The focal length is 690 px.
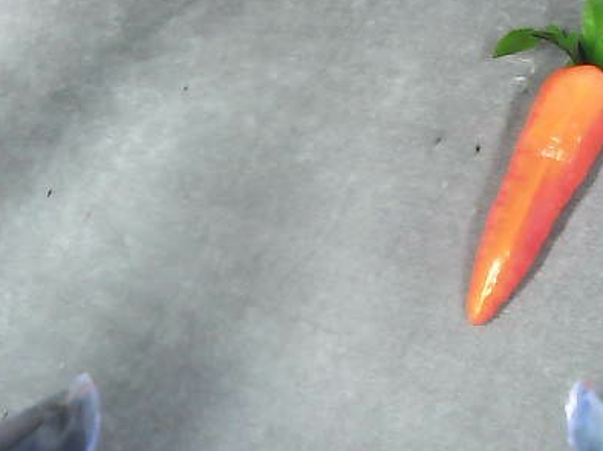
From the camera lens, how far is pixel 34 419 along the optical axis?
11.1 centimetres

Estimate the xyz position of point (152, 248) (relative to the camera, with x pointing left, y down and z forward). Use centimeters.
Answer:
(9.4, 1.5, 44.3)

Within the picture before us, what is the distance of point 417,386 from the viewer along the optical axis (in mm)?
344

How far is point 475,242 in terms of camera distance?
0.366 m

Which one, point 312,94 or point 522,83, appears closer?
point 522,83

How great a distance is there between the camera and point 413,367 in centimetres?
34.9

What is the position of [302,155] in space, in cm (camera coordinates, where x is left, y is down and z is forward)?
(-0.1, -4.3, 43.0)

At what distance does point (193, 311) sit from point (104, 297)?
0.066 m

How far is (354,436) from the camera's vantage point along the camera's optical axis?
34.5 cm

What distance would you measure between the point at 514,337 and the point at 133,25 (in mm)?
373

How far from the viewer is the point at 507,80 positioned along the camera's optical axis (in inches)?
15.76

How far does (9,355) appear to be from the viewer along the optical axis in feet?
1.476

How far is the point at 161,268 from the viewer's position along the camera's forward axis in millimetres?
434

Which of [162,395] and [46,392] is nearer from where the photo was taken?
[162,395]

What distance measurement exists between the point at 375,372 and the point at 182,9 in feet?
1.045

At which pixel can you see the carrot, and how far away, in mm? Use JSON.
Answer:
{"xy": [544, 184], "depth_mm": 336}

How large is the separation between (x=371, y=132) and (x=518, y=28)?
106mm
